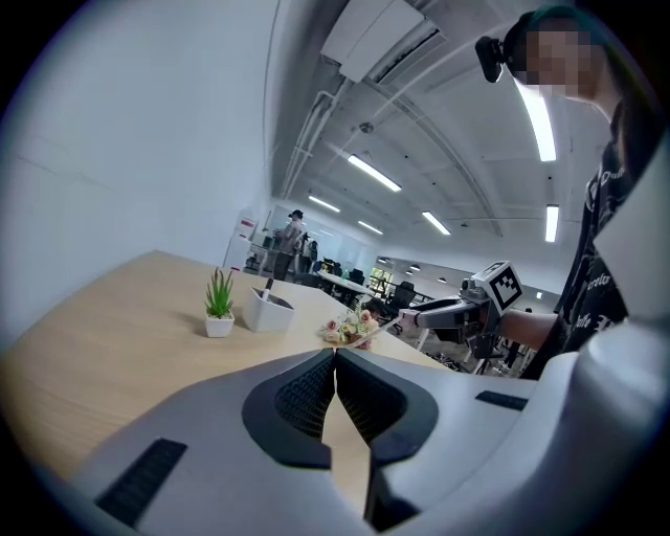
Tell me the distance from the viewpoint to pixel (x=235, y=172). Tell me briefly.
Roughly 4.2 ft from the viewpoint.

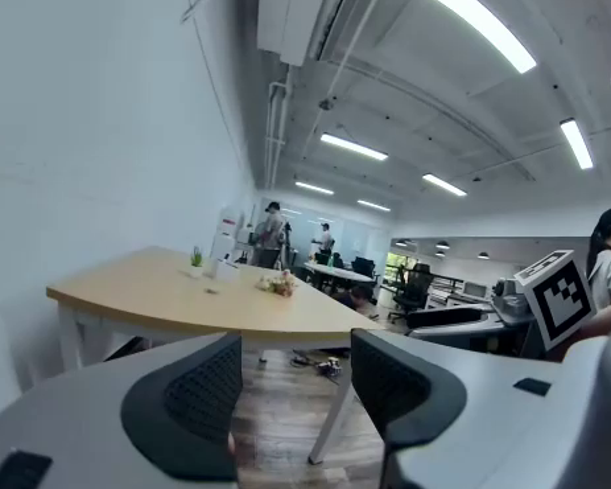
Tell me the distance from the viewpoint to pixel (x=170, y=212). Tell me briefly.
Roughly 4.6 ft from the viewpoint.

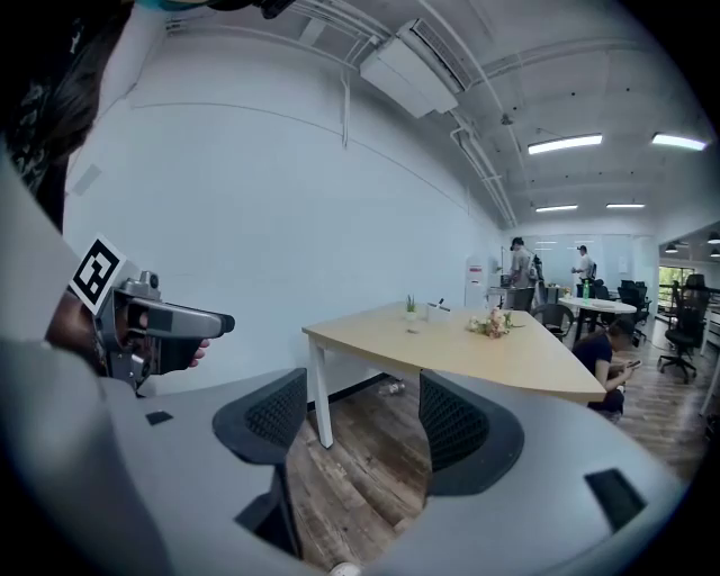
Tell me the distance from the viewpoint to pixel (x=295, y=240). Tell me briefly.
Roughly 3.3 ft from the viewpoint.

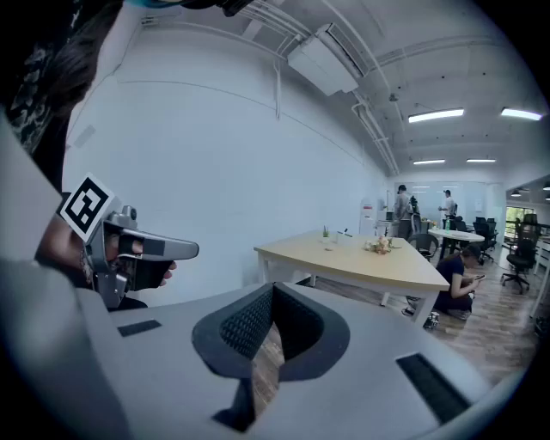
Tell me the distance from the viewpoint to pixel (x=289, y=102). Tell me briefly.
Roughly 4.4 ft from the viewpoint.

